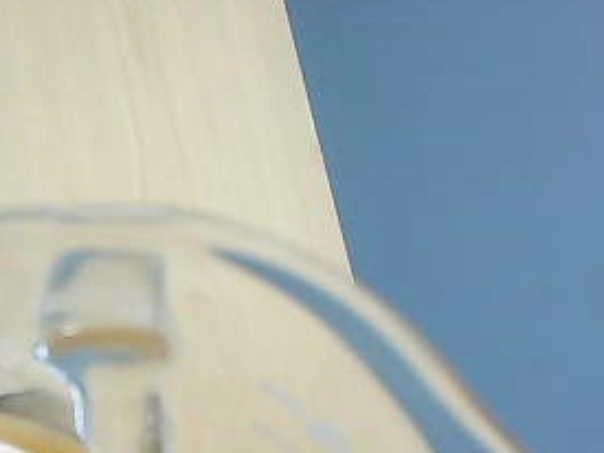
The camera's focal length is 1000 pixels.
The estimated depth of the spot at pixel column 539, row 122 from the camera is 63.7 cm.
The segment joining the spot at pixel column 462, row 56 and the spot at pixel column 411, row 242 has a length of 12.6 cm.
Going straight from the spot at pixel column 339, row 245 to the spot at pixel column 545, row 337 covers 14.8 cm.
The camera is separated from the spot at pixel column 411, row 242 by 67.5 cm.
